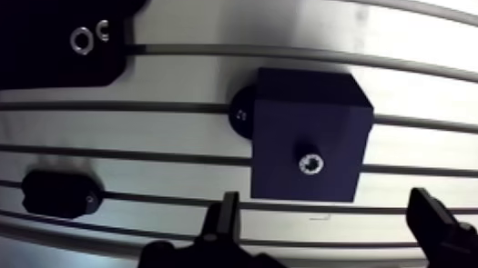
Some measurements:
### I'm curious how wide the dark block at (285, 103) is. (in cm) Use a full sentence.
The dark block at (285, 103) is roughly 7.2 cm across.

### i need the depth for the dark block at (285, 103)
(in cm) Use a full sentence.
The camera sees the dark block at (285, 103) at a depth of 20.8 cm.

